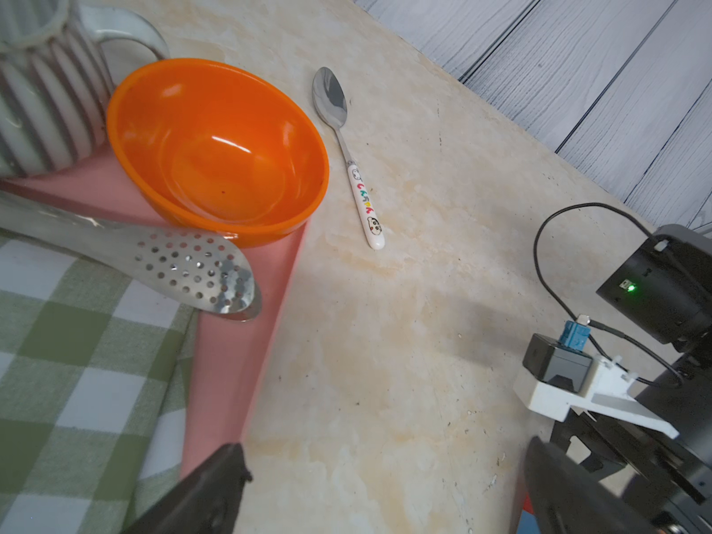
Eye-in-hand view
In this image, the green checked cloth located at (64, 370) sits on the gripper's left.
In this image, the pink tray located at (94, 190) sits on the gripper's left.
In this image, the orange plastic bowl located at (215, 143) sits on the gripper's left.
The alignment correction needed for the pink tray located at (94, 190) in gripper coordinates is 16.6 centimeters left and 5.5 centimeters up.
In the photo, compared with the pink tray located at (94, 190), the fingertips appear lower.
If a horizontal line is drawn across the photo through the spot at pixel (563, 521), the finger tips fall above it.
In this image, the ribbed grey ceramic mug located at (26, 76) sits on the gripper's left.
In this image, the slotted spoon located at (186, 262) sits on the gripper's left.
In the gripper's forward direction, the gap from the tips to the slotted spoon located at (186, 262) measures 6.8 centimeters.
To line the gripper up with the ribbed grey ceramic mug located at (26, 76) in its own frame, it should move 14.4 centimeters left and 10.3 centimeters up.
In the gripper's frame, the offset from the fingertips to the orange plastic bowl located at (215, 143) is 10.9 centimeters left, 7.6 centimeters up and 15.6 centimeters forward.
